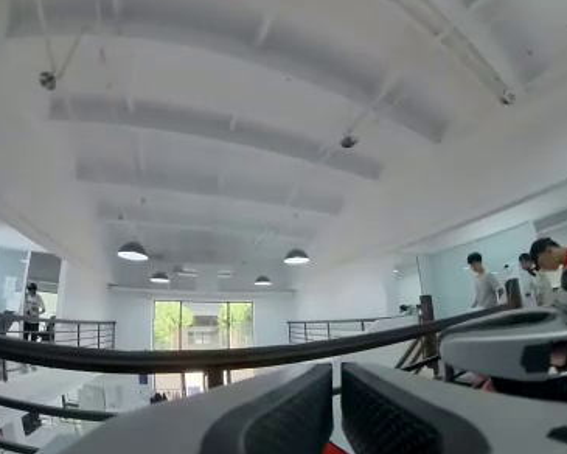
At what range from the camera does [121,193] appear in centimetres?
443.9

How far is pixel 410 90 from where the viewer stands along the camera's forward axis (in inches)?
93.26

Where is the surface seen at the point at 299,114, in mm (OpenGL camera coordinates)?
(172, 1532, -3050)

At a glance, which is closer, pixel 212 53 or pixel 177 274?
pixel 212 53

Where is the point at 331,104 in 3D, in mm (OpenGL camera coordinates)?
(578, 1604, -2849)

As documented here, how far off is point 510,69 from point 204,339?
8.252 m

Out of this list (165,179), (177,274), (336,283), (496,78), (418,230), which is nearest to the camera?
(496,78)

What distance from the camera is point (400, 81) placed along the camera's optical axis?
90.05 inches

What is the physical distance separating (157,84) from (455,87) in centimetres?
358.9

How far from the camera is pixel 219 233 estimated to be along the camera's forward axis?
5935 mm

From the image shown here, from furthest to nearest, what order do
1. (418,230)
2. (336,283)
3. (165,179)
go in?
(336,283)
(165,179)
(418,230)

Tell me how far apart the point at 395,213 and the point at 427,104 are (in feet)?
6.094

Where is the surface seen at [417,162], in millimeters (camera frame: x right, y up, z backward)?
(2109, 1086, -3332)

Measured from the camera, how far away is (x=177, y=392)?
5976mm

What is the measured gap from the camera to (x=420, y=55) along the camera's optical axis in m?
1.919

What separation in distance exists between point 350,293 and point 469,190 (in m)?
3.312

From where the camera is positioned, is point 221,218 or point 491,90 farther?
point 221,218

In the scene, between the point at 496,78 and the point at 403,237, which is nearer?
the point at 496,78

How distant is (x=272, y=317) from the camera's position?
6502 millimetres

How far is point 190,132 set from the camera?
10.500ft

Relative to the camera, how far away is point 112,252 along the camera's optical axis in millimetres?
5876

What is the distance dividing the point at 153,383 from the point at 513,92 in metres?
9.721

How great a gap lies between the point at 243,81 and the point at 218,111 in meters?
0.609
